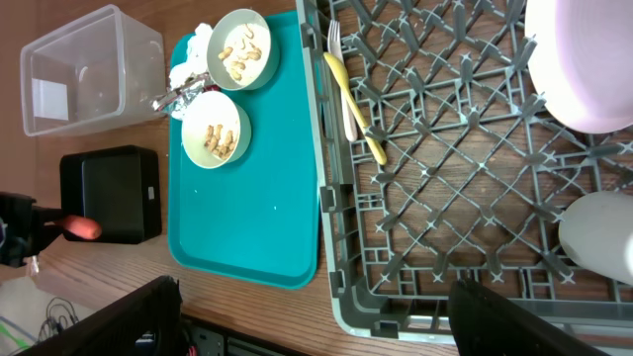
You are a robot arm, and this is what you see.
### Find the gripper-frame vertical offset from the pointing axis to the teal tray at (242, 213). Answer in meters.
0.203 meters down

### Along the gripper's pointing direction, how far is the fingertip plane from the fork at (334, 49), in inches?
approximately 14.9 inches

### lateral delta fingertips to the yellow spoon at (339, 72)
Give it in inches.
1.2 inches right

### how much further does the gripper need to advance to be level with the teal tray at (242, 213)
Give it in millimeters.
approximately 383 millimeters

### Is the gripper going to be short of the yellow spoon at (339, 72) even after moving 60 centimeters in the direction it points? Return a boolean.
false

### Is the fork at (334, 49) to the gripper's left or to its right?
right

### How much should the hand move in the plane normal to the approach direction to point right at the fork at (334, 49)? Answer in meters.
0.025 meters right / 0.048 meters up

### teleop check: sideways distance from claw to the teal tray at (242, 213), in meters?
0.119 meters left

